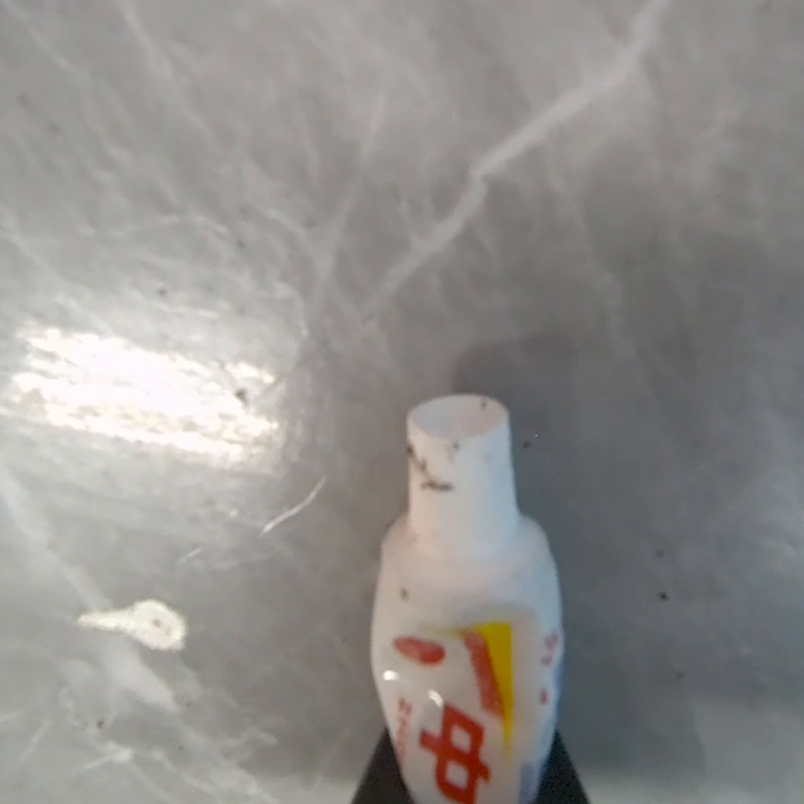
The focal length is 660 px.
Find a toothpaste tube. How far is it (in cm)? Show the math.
Position in the image: (464, 619)
Edge pixels: (378, 686), (559, 686)
Apparent size = 559 - 378 = 181 px
Actual size ≈ 2.1 cm
Distance from the camera = focal length · actual size / apparent size = 660 · 2.1 / 181 = 7.7 cm
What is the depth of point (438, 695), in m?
0.073
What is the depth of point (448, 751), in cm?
7.4
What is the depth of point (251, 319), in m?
0.075
